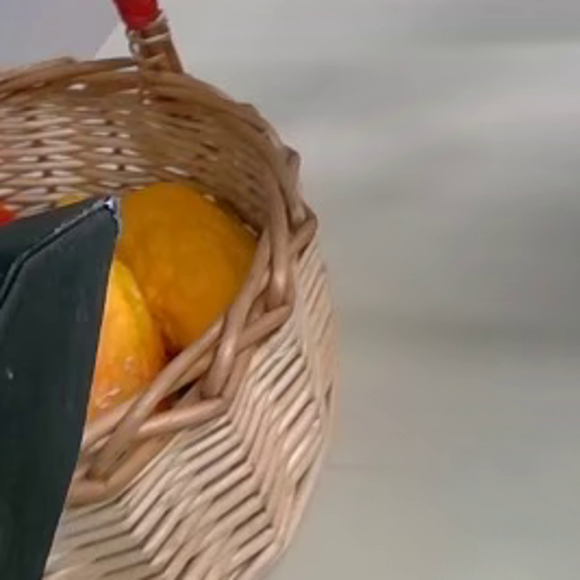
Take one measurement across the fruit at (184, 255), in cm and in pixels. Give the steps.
Real span ~ 4.0 cm
Endpoints: (137, 281), (241, 226)
Span in pixels = sqrt((241 - 137)**2 + (281 - 226)**2) = 118 px
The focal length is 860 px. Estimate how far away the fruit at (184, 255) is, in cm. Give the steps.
Depth = focal length * real span / span in pixels = 860 * 4.0 / 118 = 29.2 cm
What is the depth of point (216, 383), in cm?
21.1
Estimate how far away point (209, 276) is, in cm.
28.5
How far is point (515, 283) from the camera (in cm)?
34.6
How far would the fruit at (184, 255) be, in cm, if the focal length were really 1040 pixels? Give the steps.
Depth = focal length * real span / span in pixels = 1040 * 4.0 / 118 = 35.3 cm
